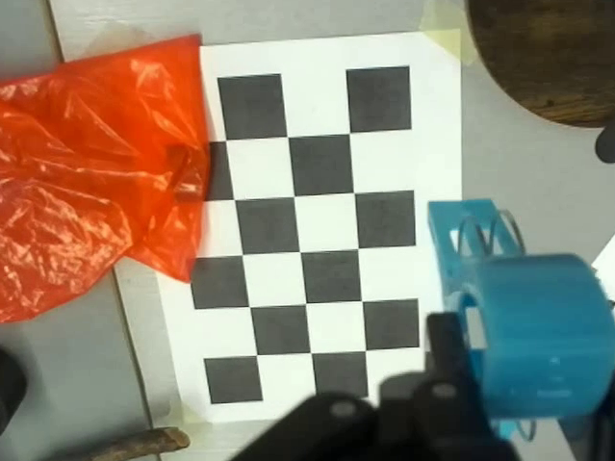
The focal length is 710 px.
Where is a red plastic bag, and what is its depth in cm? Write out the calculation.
Pixel: (48, 165)
Endpoints: (30, 77), (67, 300)
Size in pixels = √((67 - 30)² + (300 - 77)²) = 226 px
Actual size ≈ 14.6 cm
Distance from the camera = focal length · actual size / size in pixels = 710 · 14.6 / 226 = 45.9 cm
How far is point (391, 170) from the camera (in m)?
0.463
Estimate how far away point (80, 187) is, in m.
0.447
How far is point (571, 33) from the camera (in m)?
0.410
